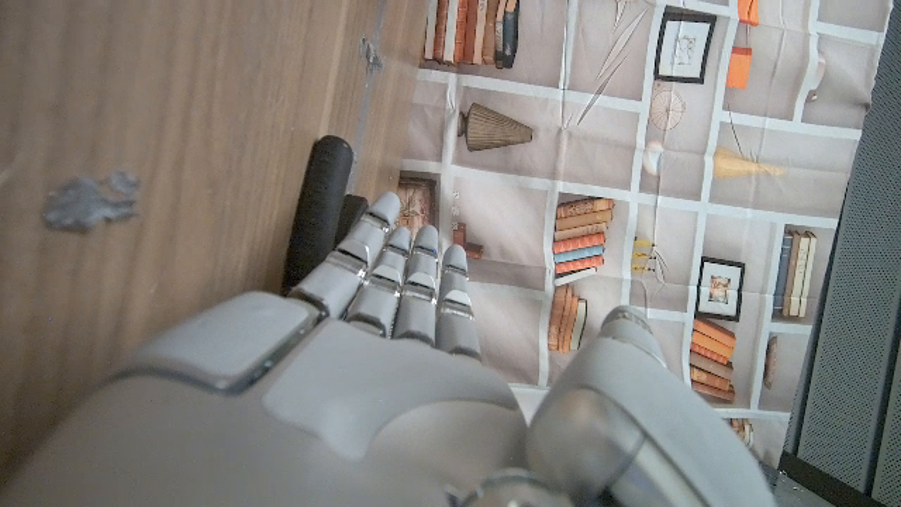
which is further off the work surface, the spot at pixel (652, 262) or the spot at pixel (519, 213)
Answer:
the spot at pixel (652, 262)
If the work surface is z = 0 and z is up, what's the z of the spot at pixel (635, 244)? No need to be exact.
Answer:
0.44 m
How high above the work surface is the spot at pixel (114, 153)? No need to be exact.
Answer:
0.00 m
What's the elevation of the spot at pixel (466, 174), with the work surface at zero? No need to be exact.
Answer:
0.11 m
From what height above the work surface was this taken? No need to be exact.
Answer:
0.09 m
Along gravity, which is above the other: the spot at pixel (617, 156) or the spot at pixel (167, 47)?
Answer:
the spot at pixel (617, 156)
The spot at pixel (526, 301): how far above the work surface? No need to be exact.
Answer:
0.26 m
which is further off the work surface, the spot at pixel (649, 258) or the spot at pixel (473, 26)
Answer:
the spot at pixel (649, 258)
